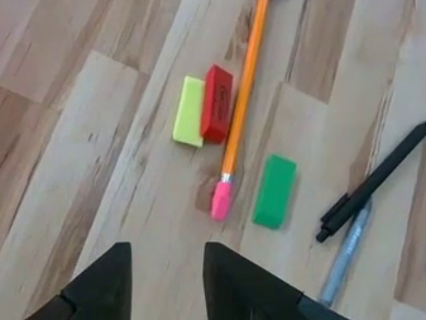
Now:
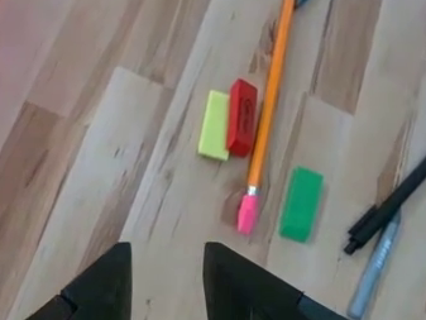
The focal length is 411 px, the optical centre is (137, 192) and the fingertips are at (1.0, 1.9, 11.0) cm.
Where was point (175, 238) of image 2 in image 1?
[148, 225]
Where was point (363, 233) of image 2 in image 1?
[335, 221]
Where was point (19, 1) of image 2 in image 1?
out of view
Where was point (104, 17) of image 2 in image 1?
out of view
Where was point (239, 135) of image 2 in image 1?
[214, 122]
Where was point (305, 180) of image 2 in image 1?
[279, 167]
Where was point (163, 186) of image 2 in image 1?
[137, 172]
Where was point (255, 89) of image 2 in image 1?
[231, 76]
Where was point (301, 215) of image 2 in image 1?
[275, 203]
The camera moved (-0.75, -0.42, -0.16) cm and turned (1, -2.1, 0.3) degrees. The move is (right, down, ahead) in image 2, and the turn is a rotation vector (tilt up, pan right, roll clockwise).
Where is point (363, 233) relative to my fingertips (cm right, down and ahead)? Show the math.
In image 1: (335, 221)
Lens distortion: small
With the camera's turn undone = (335, 221) rotated by (-1, 2.1, -0.3) degrees = (354, 228)
Disparity in x = 354 − 363 = -9 px, too small to triangulate
Depth by eye ≈ 28.3 cm
Right of the camera = (x − centre x) × depth / focal length = (363 − 137) × 28.3 / 411 = 15.6 cm
Down from the camera = (y − centre y) × depth / focal length = (233 − 192) × 28.3 / 411 = 2.8 cm
Offset = (right, down, depth) − fingertips = (15.6, 2.8, 28.3) − (1.0, 1.9, 11.0) = (14.6, 0.9, 17.3) cm
Would closing now pinch that exact spot? no
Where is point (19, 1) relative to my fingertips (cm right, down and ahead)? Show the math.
In image 1: out of view, so can't triangulate
Depth by eye ≈ 27.6 cm
Right of the camera = (x − centre x) × depth / focal length = (19 − 137) × 27.6 / 411 = -7.9 cm
Down from the camera = (y − centre y) × depth / focal length = (1 − 192) × 27.6 / 411 = -12.8 cm
Offset = (right, down, depth) − fingertips = (-7.9, -12.8, 27.6) − (1.0, 1.9, 11.0) = (-8.9, -14.7, 16.6) cm
Would closing now pinch that exact spot? no
